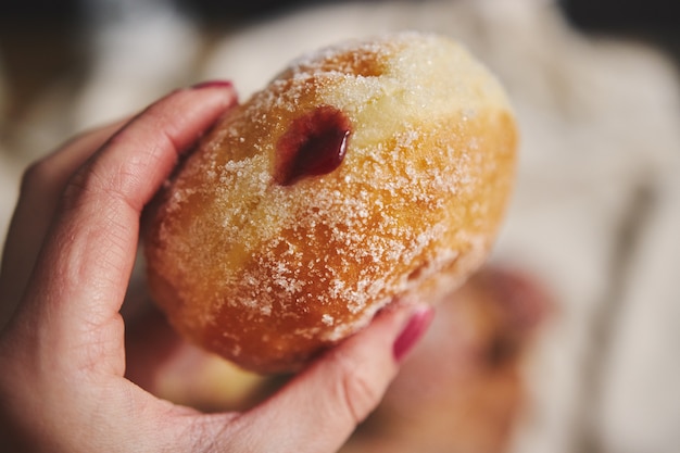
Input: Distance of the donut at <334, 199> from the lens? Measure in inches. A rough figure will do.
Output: 8 inches
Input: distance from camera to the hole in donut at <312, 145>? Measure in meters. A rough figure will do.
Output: 0.19 meters
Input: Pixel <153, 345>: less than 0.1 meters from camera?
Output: No
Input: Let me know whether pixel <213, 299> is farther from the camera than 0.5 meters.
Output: No
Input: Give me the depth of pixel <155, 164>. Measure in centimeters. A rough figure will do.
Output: 21 centimeters
